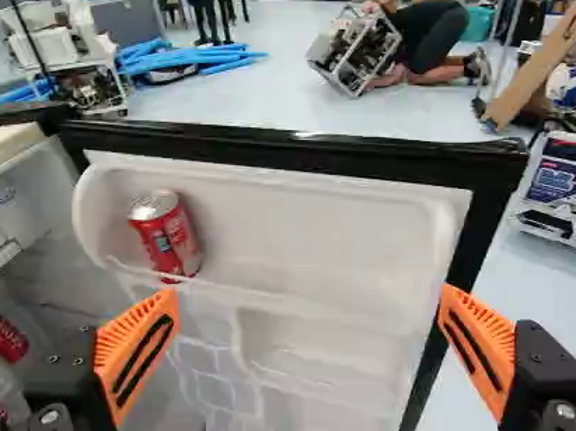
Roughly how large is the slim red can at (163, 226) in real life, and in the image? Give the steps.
Actual span: about 10.5 cm
Edges: (147, 196), (190, 276)
Span in pixels = sqrt((190 - 147)^2 + (276 - 196)^2) = 91 px
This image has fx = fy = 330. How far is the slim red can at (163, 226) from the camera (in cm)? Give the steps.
Depth = focal length * actual span / span in pixels = 330 * 10.5 / 91 = 38.1 cm
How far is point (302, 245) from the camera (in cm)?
36.0
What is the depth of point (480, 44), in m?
3.066
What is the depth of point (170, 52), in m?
3.106
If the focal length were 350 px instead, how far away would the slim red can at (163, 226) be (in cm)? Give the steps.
Depth = focal length * actual span / span in pixels = 350 * 10.5 / 91 = 40.4 cm
